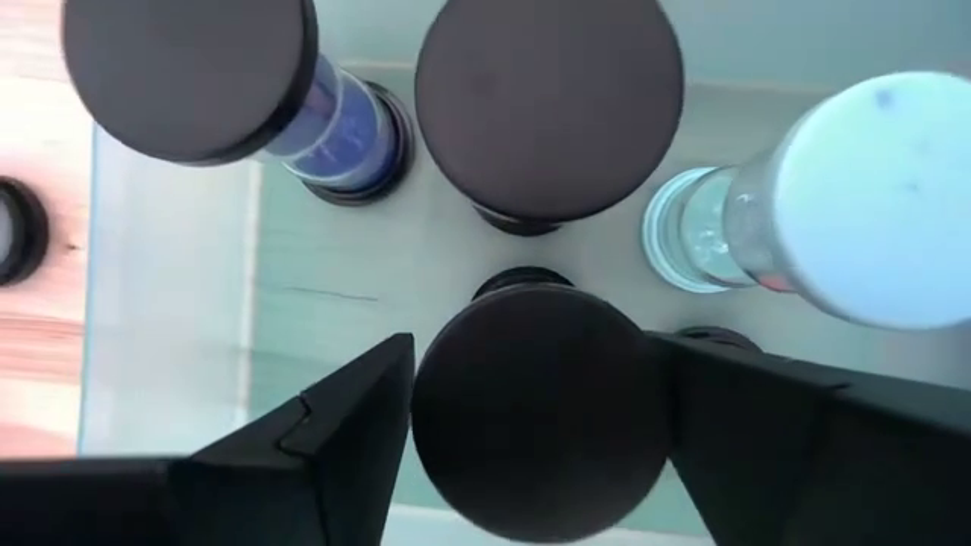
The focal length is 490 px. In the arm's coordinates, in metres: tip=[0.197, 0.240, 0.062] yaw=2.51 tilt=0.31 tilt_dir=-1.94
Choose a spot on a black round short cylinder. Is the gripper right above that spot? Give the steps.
Black round short cylinder: pixel (540, 395)
Spot straight below the gripper: (531, 355)
Offset right in the picture ≈ 0.001 m
Offset up in the picture ≈ -0.001 m
Picture right, in the arm's axes = (cos(yaw), sin(yaw)) = (cos(2.51), sin(2.51)) = (-0.807, 0.590)
Picture up, in the arm's axes = (-sin(yaw), cos(yaw)) = (-0.590, -0.807)
Move = offset right × picture right + offset up × picture up = 0.001 × (-0.807, 0.590) + (-0.001) × (-0.590, -0.807) = (0.000, 0.001) m
New position = tip + move = (0.197, 0.240) + (0.000, 0.001) = (0.197, 0.241) m
Distance to move = √(0.000² + 0.001²) = 0.001 m
Lined up (within 0.02 m)? 0.001 < 0.02, so yes
